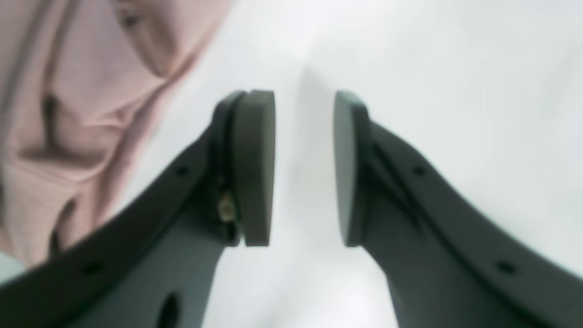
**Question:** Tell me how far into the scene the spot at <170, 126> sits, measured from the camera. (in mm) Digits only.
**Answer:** 181

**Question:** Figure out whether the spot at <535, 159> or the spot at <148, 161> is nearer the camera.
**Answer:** spot at <535, 159>

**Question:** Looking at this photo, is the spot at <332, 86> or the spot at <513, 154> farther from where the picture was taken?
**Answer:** spot at <332, 86>

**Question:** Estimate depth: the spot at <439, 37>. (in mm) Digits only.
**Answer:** 139

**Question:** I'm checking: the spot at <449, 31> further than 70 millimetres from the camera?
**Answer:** yes

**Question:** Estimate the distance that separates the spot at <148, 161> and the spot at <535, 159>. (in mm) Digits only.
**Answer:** 168

